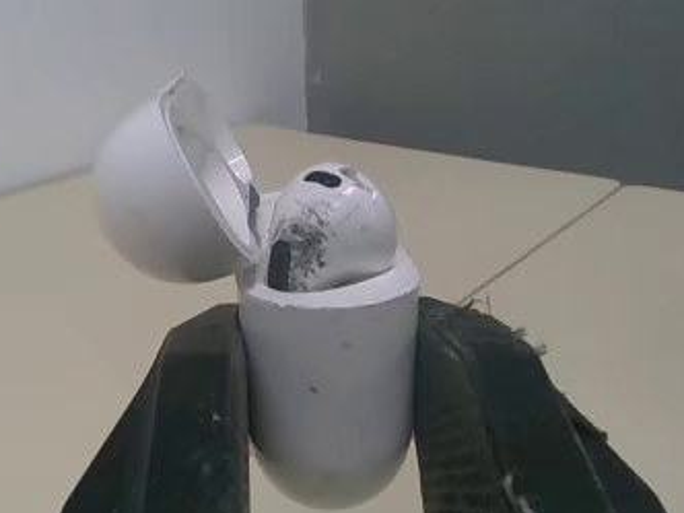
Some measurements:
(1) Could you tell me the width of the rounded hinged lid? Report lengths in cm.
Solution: ~1.7 centimetres.
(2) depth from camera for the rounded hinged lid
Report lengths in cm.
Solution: ~7.8 centimetres.
